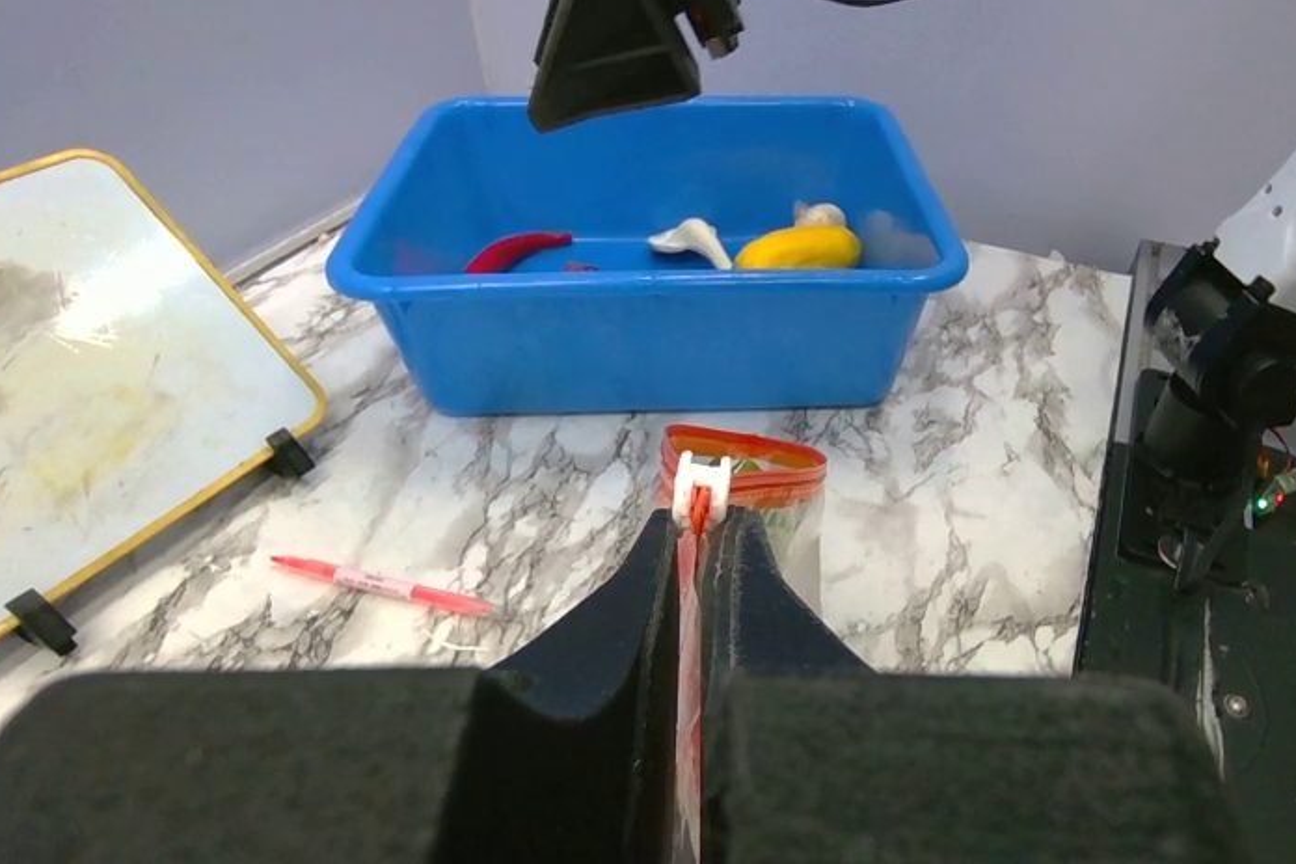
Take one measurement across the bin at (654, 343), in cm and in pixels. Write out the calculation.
Real size ≈ 38.9 cm
Opposite edges: (328, 259), (963, 246)
Apparent size = √((963 − 328)² + (259 − 246)²) = 635 px
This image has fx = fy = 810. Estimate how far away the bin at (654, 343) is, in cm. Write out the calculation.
Distance from the camera = focal length × real size / apparent size = 810 × 38.9 / 635 = 49.6 cm
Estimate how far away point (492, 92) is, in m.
0.966
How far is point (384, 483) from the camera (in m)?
0.515
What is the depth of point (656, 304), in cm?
48.8
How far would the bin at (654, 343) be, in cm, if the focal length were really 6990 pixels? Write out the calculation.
Distance from the camera = focal length × real size / apparent size = 6990 × 38.9 / 635 = 428.2 cm
